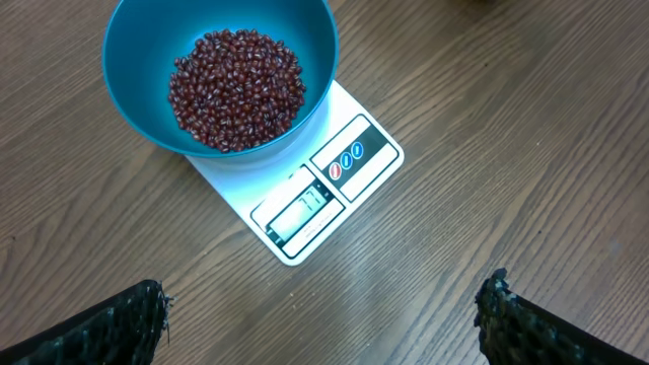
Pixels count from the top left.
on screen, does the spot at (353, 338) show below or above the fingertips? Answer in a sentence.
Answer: The spot at (353, 338) appears below the fingertips in the frame.
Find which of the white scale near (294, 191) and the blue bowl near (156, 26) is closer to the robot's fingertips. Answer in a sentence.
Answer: Of the white scale near (294, 191) and the blue bowl near (156, 26), the manipulator's fingertips sit nearer to the white scale.
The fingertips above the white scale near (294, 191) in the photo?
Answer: No.
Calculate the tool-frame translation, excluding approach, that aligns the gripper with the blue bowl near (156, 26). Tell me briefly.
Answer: Move the gripper 0.139 m left and 0.070 m up.
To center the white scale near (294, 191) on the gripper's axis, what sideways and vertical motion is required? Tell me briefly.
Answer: Move 0.028 m left and 0.065 m down.
